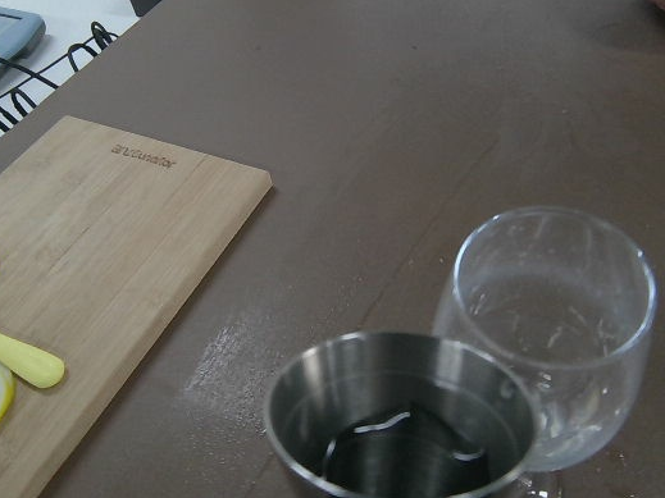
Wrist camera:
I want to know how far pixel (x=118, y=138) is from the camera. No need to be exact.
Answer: Approx. 55 centimetres.
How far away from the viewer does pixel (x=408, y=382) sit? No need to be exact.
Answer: Approx. 20 centimetres.
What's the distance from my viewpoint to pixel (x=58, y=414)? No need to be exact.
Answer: Approx. 38 centimetres.
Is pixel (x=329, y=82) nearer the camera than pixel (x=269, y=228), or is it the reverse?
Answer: Pixel (x=269, y=228).
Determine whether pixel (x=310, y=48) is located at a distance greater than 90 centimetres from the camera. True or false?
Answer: False.
